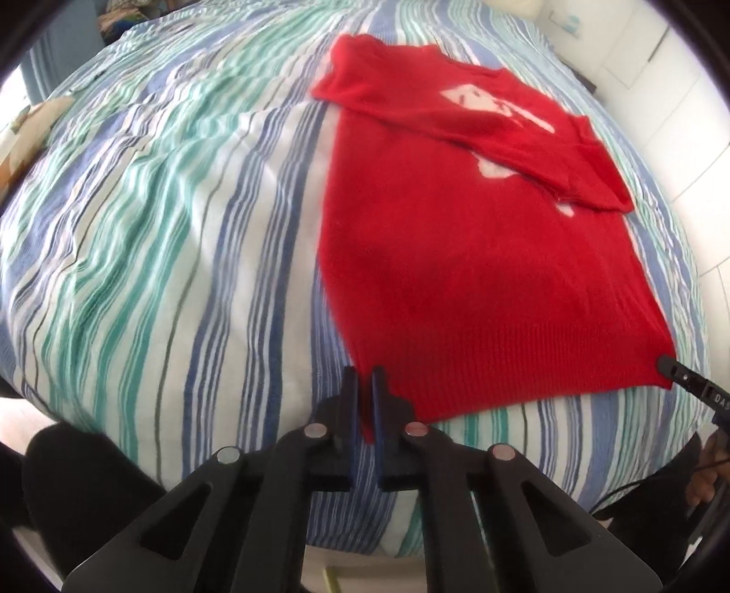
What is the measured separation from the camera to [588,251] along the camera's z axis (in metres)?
0.179

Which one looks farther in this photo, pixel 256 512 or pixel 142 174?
pixel 142 174

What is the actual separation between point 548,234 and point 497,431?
148mm

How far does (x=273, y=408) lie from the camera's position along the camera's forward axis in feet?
0.382

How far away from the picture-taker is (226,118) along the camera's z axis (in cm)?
18.2

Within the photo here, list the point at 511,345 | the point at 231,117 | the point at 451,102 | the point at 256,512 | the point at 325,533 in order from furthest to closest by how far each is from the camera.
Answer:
the point at 451,102 > the point at 231,117 > the point at 511,345 > the point at 325,533 > the point at 256,512

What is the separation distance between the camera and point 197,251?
13.5 cm

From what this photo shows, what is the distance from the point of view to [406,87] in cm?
22.7

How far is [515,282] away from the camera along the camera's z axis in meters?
0.152

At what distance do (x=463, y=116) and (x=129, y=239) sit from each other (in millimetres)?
297

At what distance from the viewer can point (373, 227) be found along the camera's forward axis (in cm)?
15.4

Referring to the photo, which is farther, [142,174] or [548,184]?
[548,184]

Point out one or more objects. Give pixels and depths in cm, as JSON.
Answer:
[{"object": "red knit sweater", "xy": [466, 256], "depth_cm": 15.5}, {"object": "bed cover", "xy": [151, 237], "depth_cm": 13.5}]

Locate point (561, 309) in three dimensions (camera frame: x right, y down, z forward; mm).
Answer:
(132, 5, 152)

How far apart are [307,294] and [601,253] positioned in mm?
248

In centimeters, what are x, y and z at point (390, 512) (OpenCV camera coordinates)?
(1.4, 10.3, 11.0)

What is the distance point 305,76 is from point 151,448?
1.110ft

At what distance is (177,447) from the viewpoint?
98mm
